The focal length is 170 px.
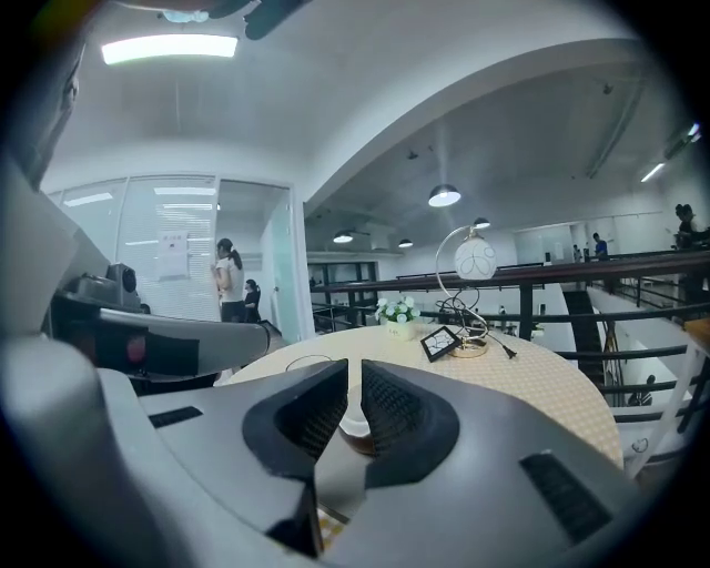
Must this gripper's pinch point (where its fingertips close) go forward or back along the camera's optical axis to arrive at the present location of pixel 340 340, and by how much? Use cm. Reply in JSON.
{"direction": "forward", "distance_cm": 60.3}

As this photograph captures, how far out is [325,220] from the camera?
4542mm

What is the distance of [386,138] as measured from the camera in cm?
106.4

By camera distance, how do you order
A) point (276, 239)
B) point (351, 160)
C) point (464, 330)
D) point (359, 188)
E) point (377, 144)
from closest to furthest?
point (464, 330)
point (377, 144)
point (351, 160)
point (276, 239)
point (359, 188)

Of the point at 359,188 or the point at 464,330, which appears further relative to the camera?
the point at 359,188

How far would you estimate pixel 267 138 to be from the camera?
1.656 metres

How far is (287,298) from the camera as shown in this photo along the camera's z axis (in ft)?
7.063

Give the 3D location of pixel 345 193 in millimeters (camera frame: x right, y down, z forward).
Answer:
(-249, -1990, 3577)

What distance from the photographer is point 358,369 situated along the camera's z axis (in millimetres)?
452

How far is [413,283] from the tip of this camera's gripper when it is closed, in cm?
96.4

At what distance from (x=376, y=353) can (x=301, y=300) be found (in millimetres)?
1540

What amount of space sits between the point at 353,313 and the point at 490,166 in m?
3.727

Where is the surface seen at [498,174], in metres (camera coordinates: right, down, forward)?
(2.960, -2.210, 2.517)

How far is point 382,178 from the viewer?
302.1cm

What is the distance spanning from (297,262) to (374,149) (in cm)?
141.7

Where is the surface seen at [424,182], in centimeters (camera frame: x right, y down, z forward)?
(144.5, -209.6, 314.3)

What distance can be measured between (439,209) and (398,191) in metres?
1.608

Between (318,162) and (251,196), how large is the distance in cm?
95.9

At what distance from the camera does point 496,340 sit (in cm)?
46.2

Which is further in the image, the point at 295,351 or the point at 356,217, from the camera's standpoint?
the point at 356,217

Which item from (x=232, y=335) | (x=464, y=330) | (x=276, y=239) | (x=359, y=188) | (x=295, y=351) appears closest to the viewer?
(x=232, y=335)

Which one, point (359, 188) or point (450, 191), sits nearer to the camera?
point (450, 191)

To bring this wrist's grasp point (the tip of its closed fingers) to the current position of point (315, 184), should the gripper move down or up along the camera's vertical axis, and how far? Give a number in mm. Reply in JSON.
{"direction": "up", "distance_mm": 1199}

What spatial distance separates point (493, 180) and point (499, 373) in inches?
170.74

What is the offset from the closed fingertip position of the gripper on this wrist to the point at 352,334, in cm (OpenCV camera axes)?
(-1.3, 20.1, 66.5)

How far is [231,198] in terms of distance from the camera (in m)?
1.687

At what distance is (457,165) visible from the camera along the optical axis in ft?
8.245
